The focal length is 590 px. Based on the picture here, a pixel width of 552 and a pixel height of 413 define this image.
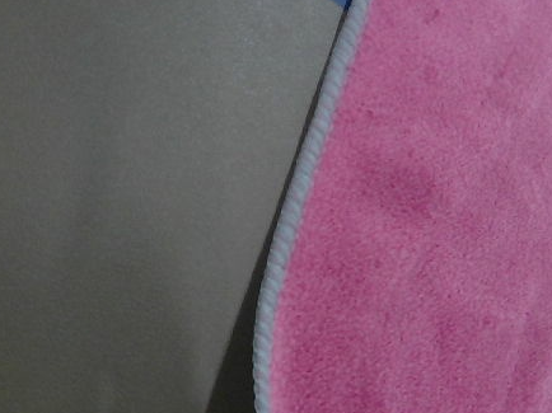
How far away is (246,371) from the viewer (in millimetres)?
171

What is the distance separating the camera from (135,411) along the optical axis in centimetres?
15.3

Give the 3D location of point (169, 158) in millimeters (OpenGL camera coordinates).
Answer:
(-30, 13, -164)

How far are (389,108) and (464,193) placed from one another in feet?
0.148

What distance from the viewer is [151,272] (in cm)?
15.8

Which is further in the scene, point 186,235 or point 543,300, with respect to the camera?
point 543,300

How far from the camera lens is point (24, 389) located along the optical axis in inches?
5.47

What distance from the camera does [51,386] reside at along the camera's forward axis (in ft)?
0.466

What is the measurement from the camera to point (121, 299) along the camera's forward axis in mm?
153

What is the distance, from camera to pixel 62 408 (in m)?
0.143

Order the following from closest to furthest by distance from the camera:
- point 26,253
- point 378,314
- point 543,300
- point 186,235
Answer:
1. point 26,253
2. point 186,235
3. point 378,314
4. point 543,300

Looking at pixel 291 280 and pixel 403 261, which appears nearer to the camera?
pixel 291 280

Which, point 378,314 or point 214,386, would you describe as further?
point 378,314

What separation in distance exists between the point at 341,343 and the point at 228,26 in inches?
4.06

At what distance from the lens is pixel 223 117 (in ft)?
0.570

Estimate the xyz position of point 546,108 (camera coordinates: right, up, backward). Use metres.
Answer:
(0.113, 0.041, -0.253)

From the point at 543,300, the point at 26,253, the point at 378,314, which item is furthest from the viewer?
the point at 543,300

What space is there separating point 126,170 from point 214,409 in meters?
0.071

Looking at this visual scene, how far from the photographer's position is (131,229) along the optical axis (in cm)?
15.6

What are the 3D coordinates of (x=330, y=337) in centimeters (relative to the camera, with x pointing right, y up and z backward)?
(1.7, -4.1, -18.3)

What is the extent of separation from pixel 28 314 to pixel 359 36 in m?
0.136

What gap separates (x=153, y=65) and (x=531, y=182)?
16.1 cm
